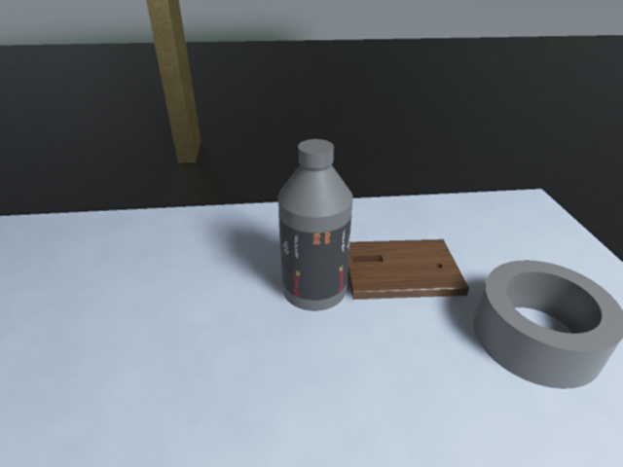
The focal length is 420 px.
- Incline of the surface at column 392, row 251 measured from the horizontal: 0°
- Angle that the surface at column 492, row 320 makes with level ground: 90°
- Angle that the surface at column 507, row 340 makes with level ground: 90°
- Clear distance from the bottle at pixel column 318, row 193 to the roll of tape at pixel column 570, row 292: 0.128 metres
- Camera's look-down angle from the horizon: 36°
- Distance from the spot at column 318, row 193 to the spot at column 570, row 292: 0.255 metres
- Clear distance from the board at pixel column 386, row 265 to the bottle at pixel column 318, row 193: 0.004 metres
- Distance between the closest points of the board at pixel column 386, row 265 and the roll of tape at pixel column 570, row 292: 0.017 metres
